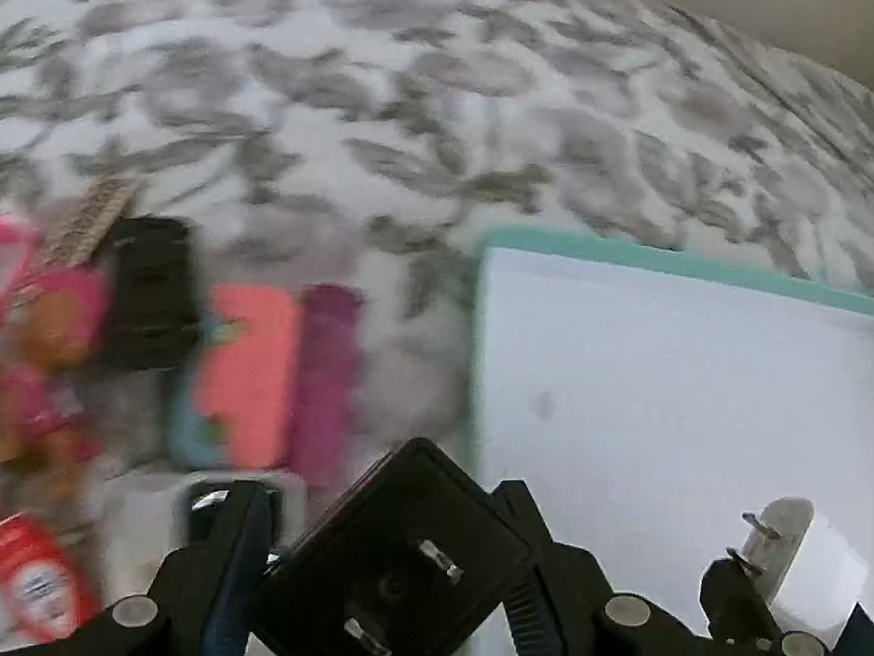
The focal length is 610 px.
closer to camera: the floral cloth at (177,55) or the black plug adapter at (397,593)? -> black plug adapter
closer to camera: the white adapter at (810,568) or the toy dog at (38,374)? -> white adapter
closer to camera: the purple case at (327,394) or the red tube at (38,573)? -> red tube
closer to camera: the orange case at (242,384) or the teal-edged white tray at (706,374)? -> orange case
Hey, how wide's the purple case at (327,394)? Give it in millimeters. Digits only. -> 22
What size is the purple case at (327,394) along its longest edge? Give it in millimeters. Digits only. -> 80
